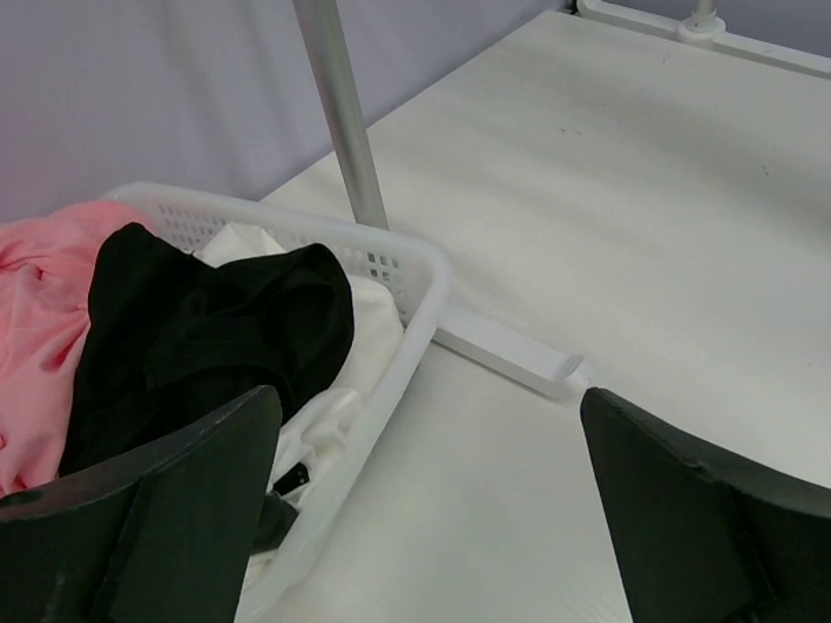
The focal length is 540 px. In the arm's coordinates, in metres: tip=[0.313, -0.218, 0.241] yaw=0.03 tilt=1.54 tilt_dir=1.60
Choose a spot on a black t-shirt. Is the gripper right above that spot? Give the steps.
Black t-shirt: pixel (207, 330)
Going straight down, the gripper lands at: (500, 598)
Gap right in the image: about -0.130 m
Gap up in the image: about 0.094 m
Image right, in the arm's axes = (cos(yaw), sin(yaw)) = (cos(0.03), sin(0.03)) = (1.000, 0.030)
Image up, in the arm's axes = (-sin(yaw), cos(yaw)) = (-0.030, 1.000)
Move = gap right * image right + gap up * image up = -0.130 * (1.000, 0.030) + 0.094 * (-0.030, 1.000) = (-0.133, 0.090) m
New position = tip + move = (0.313, -0.218) + (-0.133, 0.090) = (0.180, -0.128) m
Distance to move = sqrt((-0.133)^2 + 0.090^2) = 0.161 m
Lined up (within 0.02 m)? 0.161 >= 0.02, so no
